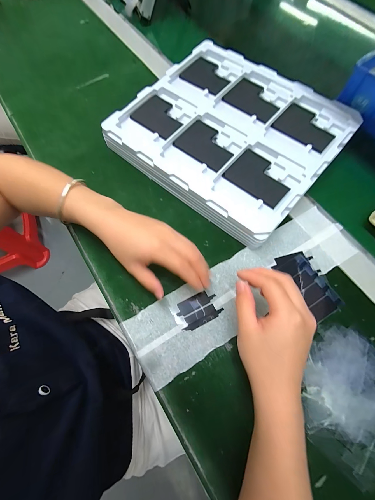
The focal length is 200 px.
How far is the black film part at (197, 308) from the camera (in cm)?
27.0
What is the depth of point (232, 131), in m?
0.32
